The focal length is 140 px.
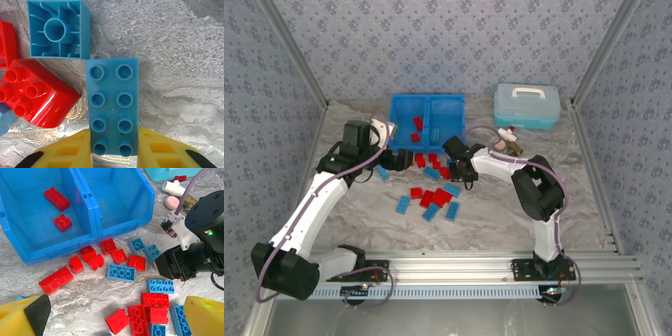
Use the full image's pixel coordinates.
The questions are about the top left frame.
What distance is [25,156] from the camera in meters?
0.123

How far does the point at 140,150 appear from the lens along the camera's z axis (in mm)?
65

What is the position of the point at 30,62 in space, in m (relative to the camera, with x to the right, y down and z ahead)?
(-0.058, -0.015, 0.096)

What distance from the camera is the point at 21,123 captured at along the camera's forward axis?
11.7 centimetres

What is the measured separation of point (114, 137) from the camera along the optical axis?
84 millimetres

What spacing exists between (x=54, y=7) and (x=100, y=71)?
0.159 ft

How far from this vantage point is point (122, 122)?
82 millimetres

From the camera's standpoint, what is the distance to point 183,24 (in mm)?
90

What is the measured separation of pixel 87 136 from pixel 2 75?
88mm

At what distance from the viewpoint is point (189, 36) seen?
91 millimetres

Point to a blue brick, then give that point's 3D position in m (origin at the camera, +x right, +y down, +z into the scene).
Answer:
(112,101), at (0.000, 0.010, 0.081)

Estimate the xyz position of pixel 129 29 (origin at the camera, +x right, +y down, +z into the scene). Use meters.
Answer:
(0.012, -0.038, 0.094)

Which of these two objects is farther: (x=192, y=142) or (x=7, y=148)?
(x=7, y=148)

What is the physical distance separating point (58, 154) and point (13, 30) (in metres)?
0.090

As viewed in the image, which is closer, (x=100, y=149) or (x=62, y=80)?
(x=100, y=149)

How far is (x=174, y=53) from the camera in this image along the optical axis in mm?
93

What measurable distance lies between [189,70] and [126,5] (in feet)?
0.204

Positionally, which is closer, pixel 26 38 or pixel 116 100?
pixel 116 100
